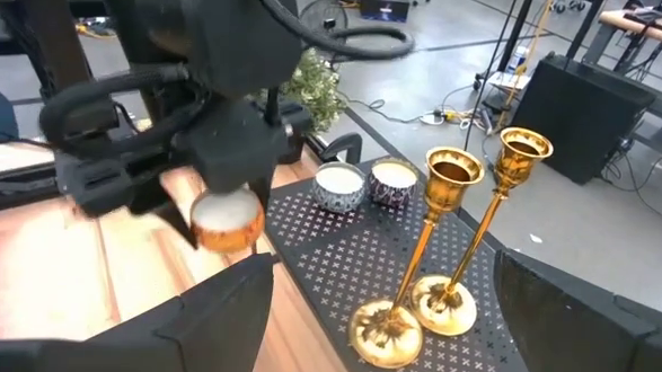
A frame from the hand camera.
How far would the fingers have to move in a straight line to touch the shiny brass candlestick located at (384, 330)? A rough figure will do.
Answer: 237 mm
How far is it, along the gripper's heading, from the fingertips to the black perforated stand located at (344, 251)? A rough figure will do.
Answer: 257 mm
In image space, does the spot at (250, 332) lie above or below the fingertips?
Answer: below
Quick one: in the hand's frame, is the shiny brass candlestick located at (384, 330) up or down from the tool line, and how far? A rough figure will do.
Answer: 166 mm down
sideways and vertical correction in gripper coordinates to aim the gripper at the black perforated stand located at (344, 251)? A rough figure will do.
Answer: 19 mm left, 135 mm down
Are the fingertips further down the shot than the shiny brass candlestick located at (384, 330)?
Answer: no
